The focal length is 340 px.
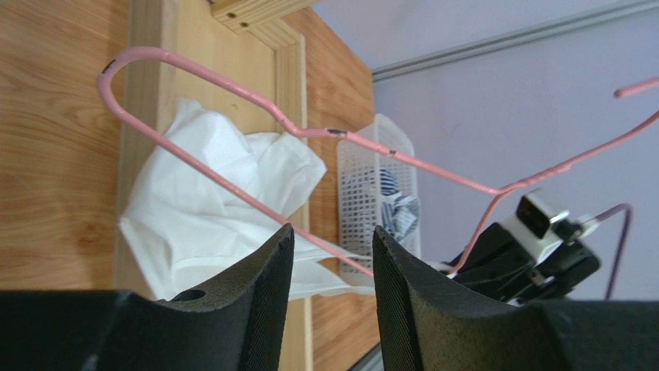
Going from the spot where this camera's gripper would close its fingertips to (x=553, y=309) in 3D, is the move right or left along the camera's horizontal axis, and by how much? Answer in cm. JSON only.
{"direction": "right", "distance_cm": 2.3}

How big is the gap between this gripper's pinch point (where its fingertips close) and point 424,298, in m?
0.081

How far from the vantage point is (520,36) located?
78.6 cm

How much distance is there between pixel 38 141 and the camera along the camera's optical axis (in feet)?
0.822

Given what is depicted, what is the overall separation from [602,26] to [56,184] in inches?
39.47

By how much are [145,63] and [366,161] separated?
1.305ft

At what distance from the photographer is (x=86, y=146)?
0.279 meters

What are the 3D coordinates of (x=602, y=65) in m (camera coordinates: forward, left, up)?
(0.724, -0.587, 0.269)

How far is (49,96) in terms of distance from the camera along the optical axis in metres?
0.259

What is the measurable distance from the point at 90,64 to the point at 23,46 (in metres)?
0.044

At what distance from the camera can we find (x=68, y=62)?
27.3 cm

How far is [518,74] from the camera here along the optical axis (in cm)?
79.7

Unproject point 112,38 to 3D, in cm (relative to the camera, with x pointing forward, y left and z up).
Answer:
(30.6, 20.5, 13.9)

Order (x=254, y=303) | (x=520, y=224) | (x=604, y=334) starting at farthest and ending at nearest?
1. (x=520, y=224)
2. (x=254, y=303)
3. (x=604, y=334)

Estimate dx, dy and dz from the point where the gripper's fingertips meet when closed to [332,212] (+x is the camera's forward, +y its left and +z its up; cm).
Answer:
(50.2, 0.3, -2.7)

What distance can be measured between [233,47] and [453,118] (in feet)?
1.990

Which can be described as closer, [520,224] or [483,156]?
[520,224]

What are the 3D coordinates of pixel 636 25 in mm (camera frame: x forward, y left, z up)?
(705, -642, 347)

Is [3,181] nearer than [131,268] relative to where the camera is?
Yes

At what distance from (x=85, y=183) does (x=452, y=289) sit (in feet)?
1.011

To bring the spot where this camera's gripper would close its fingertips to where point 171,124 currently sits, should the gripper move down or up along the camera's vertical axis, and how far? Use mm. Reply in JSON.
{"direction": "up", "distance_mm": 76}

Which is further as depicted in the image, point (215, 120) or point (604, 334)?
point (215, 120)

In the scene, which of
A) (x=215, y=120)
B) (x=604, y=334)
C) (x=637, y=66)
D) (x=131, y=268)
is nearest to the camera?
(x=604, y=334)

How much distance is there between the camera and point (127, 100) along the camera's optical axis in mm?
306

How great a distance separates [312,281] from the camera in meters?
0.456

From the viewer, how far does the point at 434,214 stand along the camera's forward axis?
857 mm
